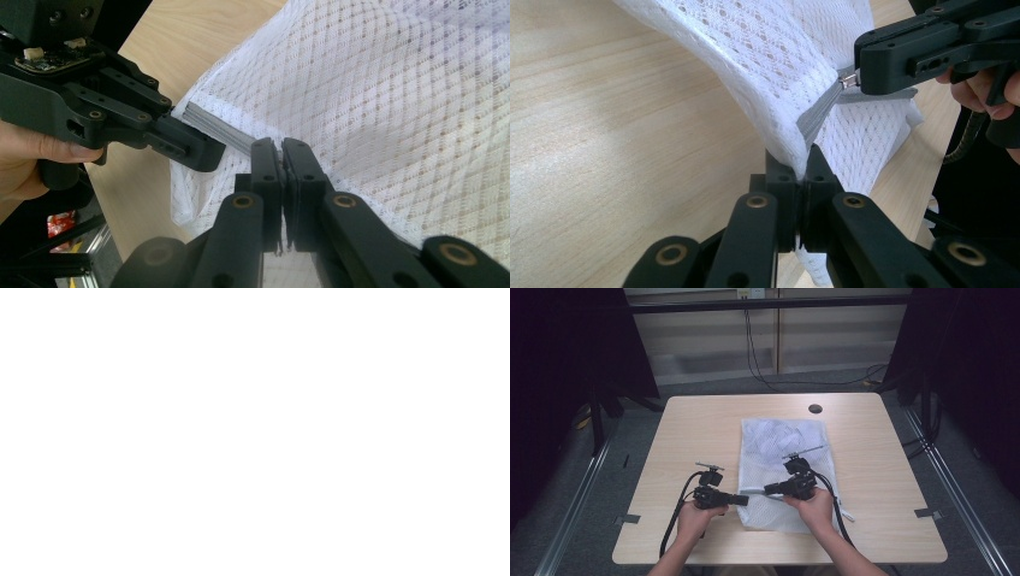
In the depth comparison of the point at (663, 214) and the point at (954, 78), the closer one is the point at (663, 214).
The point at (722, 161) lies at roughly 14.0 cm from the camera.
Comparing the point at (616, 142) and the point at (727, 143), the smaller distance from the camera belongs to the point at (616, 142).
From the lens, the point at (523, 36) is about 10.2 cm away.
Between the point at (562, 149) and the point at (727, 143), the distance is 7.3 cm.
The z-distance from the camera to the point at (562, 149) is 10.0 cm.
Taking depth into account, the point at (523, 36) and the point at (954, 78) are 21.0 cm apart.
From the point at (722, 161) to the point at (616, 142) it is 5.1 cm.
